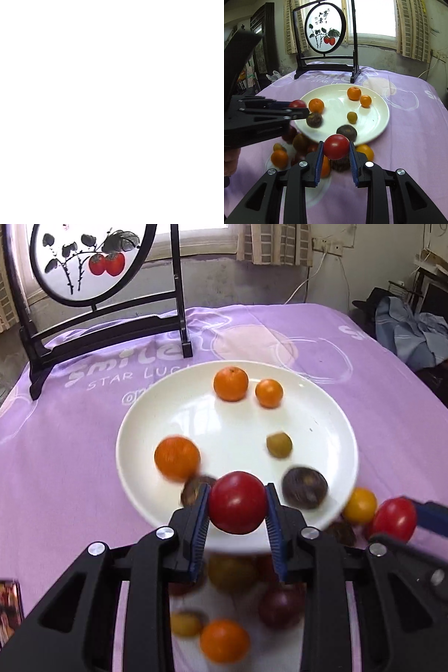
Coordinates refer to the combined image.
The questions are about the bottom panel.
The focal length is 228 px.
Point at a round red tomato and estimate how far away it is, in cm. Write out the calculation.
Position in the image: (238, 502)
Edge pixels: (209, 502), (267, 502)
Size in the image = 267 - 209 = 58 px
Physical size ~ 2.8 cm
Distance from the camera = focal length * physical size / size in the image = 228 * 2.8 / 58 = 11.0 cm
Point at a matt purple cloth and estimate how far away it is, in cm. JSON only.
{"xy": [55, 472], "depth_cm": 22.0}
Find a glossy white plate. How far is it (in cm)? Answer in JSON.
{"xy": [332, 428], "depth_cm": 25.4}
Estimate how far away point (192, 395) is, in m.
0.297
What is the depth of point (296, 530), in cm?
8.3
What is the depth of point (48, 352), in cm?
34.8
